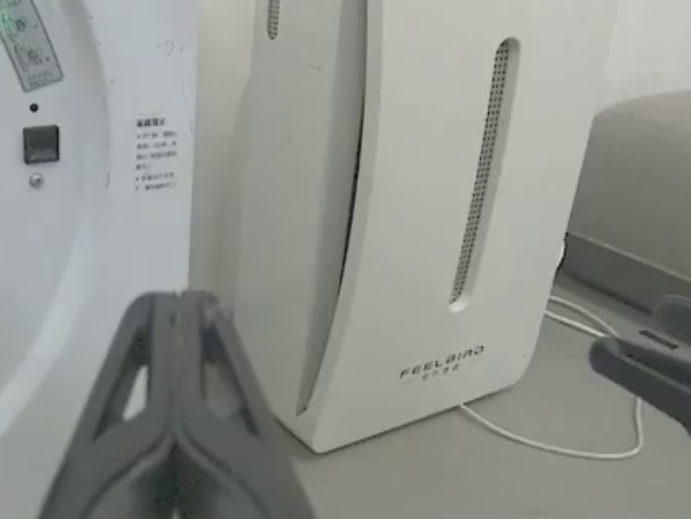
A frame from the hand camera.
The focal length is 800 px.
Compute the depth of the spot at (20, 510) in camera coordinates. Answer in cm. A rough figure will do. 50 centimeters
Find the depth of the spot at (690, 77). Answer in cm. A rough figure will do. 166 centimeters
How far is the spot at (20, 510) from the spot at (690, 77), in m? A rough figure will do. 1.53 meters
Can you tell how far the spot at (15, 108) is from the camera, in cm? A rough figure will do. 43 centimeters
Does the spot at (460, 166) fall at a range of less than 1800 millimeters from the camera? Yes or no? yes
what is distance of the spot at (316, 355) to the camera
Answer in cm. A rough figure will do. 94 centimeters
